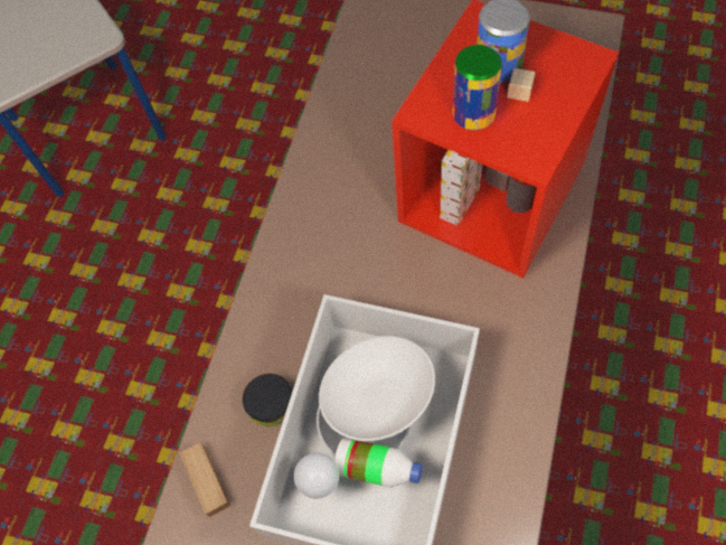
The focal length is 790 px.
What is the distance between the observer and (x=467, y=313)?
55.46 inches

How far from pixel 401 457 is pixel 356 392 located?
155 mm

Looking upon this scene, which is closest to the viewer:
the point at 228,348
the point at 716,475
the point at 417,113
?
the point at 417,113

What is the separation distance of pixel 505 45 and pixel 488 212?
38.5 cm

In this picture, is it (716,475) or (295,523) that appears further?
(716,475)

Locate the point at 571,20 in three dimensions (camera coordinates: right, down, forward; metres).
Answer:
(0.448, -0.542, 1.699)

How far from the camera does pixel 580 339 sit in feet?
7.507

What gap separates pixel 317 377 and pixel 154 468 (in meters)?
1.044

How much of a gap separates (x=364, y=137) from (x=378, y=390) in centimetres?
55.5

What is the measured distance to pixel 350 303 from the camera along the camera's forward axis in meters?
1.301

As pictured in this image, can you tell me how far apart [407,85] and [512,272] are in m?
0.478

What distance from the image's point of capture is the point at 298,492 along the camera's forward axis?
1.286m

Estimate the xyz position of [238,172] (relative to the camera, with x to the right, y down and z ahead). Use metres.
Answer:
(-0.408, -0.328, 2.635)

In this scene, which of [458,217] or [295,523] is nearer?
[295,523]

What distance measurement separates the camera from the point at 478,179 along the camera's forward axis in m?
1.465

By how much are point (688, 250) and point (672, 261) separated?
6.5cm

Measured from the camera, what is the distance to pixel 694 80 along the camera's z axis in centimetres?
267.9

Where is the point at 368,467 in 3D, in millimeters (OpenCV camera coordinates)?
(8, 291, 1184)

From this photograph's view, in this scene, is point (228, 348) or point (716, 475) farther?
point (716, 475)

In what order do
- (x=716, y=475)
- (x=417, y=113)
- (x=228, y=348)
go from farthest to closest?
(x=716, y=475)
(x=228, y=348)
(x=417, y=113)

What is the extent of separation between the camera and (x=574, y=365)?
2.254 meters

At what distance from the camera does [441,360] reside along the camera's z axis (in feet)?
4.492

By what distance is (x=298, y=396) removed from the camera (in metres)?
1.255
